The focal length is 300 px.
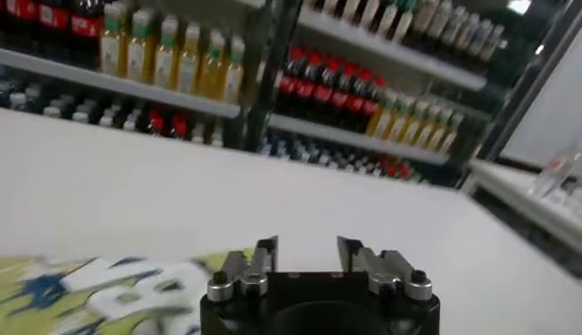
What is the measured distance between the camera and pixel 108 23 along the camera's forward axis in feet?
2.759

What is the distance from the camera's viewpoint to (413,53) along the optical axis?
3.627ft

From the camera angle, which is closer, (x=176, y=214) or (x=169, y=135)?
(x=176, y=214)

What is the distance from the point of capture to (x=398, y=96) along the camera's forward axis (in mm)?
1229

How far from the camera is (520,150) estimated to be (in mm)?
2423

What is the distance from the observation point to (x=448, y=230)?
0.569 m

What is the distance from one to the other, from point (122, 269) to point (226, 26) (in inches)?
44.72

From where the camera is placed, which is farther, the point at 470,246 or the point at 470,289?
the point at 470,246

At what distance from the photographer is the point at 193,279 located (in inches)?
11.45

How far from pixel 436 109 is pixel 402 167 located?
0.295 meters

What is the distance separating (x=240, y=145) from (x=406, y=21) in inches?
29.18

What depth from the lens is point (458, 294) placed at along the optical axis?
0.410 metres

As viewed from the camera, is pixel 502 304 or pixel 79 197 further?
pixel 502 304

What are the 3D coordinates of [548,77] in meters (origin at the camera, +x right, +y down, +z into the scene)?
(1.846, -0.674, 2.128)

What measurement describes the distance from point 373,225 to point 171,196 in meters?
0.316

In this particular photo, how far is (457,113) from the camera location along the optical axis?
1357 millimetres

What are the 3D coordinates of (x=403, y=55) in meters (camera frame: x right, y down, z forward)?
(0.413, -0.426, 1.097)
